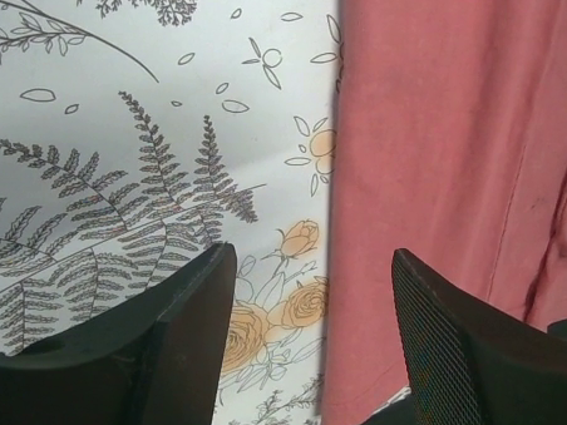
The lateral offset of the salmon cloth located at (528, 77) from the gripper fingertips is 10.0 cm right.
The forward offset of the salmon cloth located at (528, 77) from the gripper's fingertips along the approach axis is 10.7 cm.
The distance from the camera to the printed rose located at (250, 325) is 22.2 cm.
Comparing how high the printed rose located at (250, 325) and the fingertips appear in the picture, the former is lower.
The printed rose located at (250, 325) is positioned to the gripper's left.
